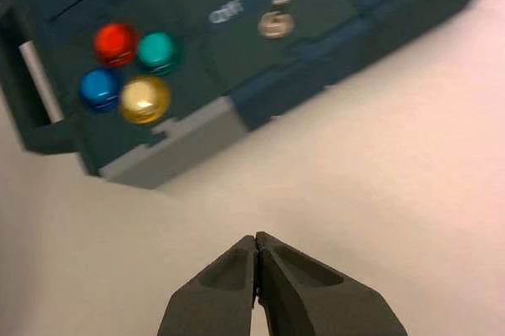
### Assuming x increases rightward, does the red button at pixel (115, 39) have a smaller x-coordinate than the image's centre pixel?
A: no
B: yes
B

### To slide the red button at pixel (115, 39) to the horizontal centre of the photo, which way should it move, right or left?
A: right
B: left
A

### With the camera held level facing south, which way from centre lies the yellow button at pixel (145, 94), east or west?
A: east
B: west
A

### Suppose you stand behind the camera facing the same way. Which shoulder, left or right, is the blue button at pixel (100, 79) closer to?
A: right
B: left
B

